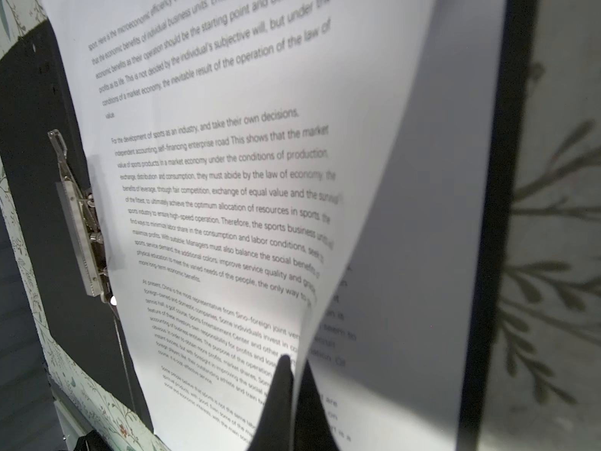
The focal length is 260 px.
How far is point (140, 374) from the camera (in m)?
0.209
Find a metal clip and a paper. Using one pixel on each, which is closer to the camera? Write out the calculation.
Metal clip: at (77, 201), depth ≈ 15.2 cm
Paper: at (240, 105), depth ≈ 9.4 cm
Comparison: 9.4 < 15.2
Answer: paper
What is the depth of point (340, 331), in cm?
9.6
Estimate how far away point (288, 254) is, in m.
0.100
